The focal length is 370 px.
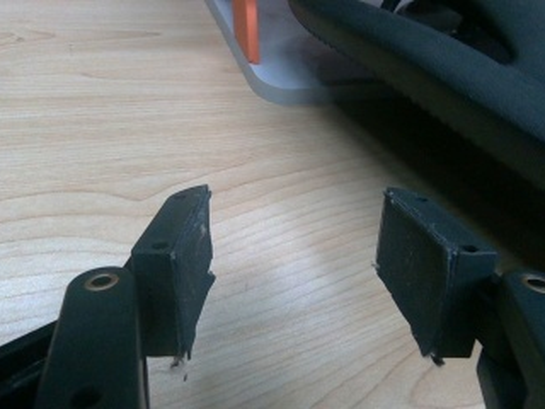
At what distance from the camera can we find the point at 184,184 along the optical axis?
0.187 metres

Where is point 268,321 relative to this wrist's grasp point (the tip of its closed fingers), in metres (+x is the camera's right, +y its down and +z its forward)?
(-0.008, 0.039, 0.035)

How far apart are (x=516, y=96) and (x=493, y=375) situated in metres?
0.100

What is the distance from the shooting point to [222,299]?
0.494 ft

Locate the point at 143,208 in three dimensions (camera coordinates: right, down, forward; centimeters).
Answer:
(-6.1, 0.2, 17.3)

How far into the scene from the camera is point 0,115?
19.6 centimetres

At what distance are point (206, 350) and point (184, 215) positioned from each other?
0.235ft

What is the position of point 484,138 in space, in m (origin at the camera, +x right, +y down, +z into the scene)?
(0.080, -0.025, 0.140)

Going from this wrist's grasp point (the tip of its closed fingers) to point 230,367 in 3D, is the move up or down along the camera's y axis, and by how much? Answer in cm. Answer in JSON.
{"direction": "down", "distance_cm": 5.2}

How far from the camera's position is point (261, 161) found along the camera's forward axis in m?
0.208

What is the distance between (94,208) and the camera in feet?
0.551

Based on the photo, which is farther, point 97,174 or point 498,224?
point 498,224

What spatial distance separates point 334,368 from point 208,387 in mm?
48

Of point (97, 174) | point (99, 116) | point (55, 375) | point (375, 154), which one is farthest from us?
point (375, 154)

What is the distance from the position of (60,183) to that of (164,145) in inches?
2.18

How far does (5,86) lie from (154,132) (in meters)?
0.094

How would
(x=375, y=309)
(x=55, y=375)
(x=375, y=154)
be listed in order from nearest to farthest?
(x=55, y=375)
(x=375, y=309)
(x=375, y=154)

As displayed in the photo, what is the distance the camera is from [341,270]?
0.558 ft

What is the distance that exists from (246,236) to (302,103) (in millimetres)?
118

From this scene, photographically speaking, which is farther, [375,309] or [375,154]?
[375,154]

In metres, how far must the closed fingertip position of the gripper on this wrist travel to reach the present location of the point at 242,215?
0.070

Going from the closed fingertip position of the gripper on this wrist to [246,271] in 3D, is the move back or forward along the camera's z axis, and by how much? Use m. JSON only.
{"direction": "forward", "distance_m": 0.047}

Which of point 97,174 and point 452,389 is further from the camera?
point 97,174

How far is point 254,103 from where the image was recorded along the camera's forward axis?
24.3 cm

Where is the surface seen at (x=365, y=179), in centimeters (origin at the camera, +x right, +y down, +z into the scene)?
(5.3, -1.4, 21.3)

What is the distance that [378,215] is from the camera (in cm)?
19.7

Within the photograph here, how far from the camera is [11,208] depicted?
0.525ft
